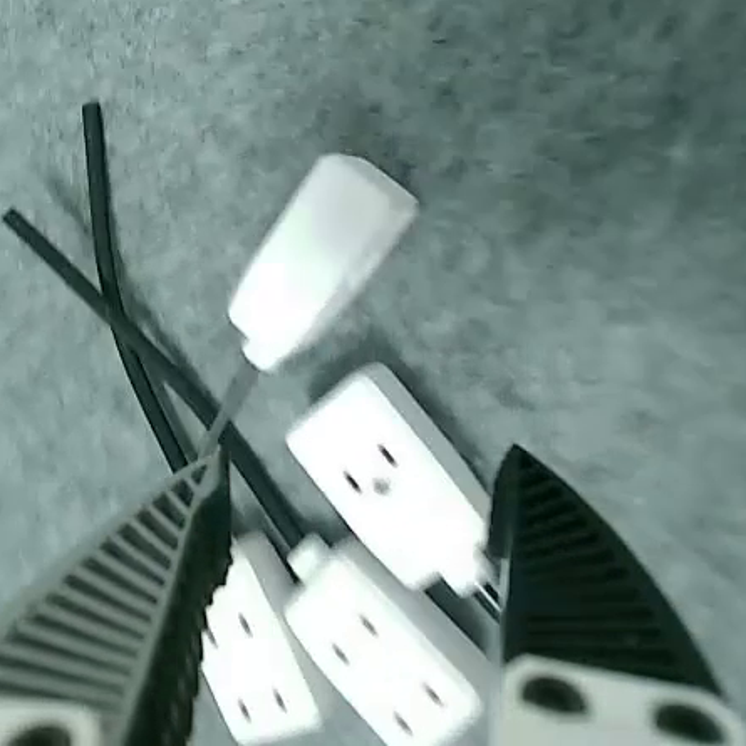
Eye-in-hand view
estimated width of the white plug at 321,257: 2.9 centimeters
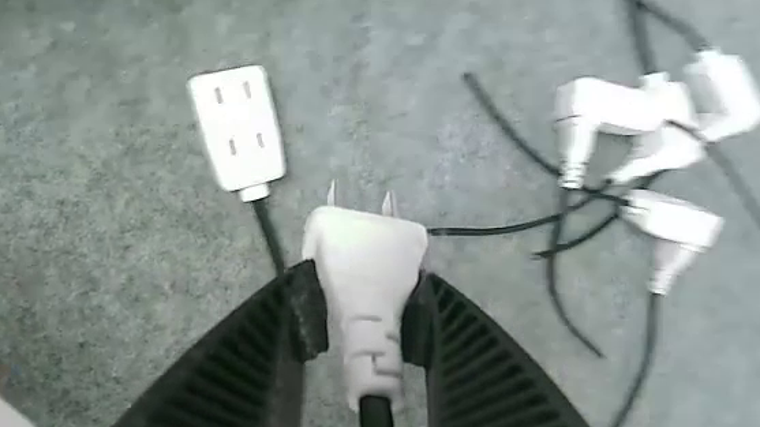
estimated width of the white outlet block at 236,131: 3.1 centimeters
